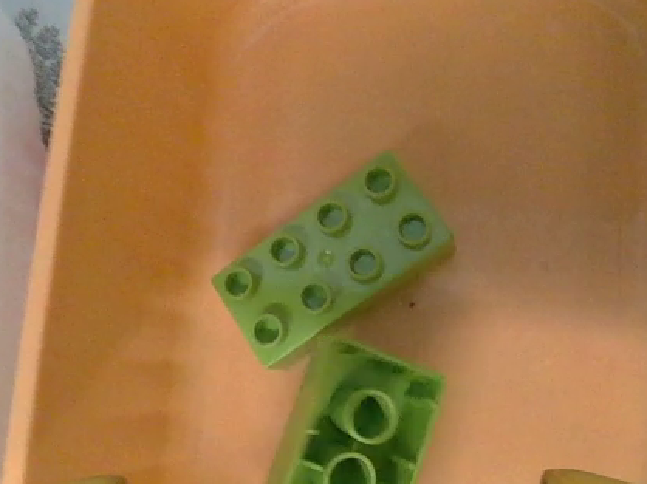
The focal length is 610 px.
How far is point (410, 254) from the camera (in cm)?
16.2
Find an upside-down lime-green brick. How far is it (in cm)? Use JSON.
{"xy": [342, 483], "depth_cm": 14.6}
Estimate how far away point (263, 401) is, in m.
0.184
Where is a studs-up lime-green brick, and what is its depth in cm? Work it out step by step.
Pixel: (336, 280)
Edge pixels: (240, 328), (424, 196)
Apparent size = √((424 - 240)² + (328 - 196)²) = 226 px
Real size ≈ 6.2 cm
Distance from the camera = focal length · real size / apparent size = 610 · 6.2 / 226 = 16.7 cm
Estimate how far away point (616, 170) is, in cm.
17.2
